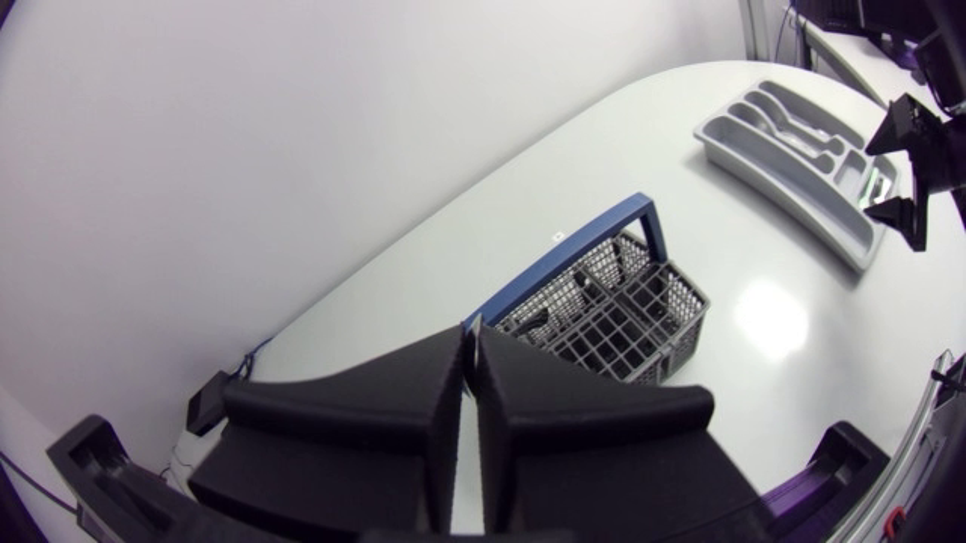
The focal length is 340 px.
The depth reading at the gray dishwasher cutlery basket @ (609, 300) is 29.2cm.
